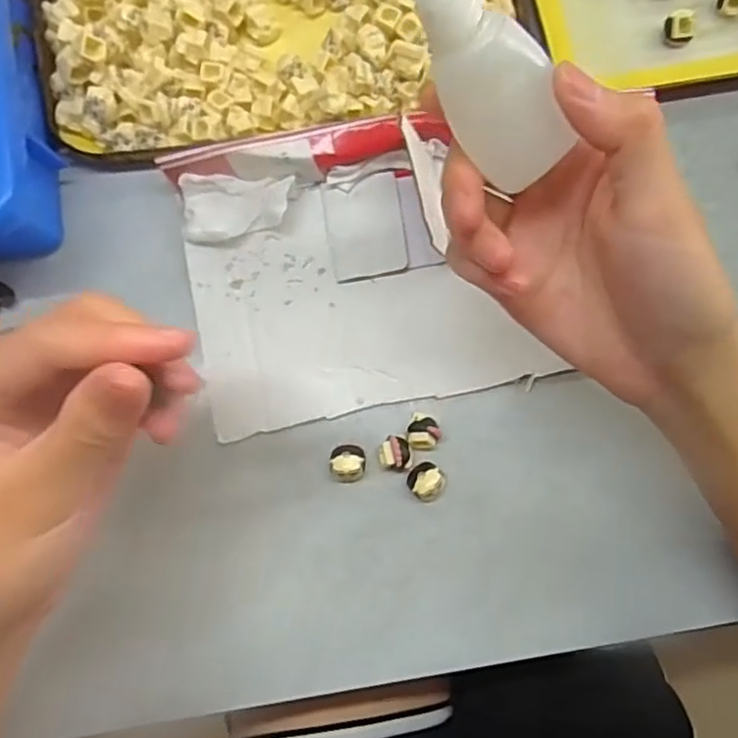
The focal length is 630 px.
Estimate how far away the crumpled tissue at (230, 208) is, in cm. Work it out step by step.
Endpoints: (178, 182), (296, 183)
Actual size ≈ 5.7 cm
Size in pixels = √((296 - 178)² + (183 - 182)²) = 118 px
Distance = focal length · actual size / size in pixels = 630 · 5.7 / 118 = 30.4 cm
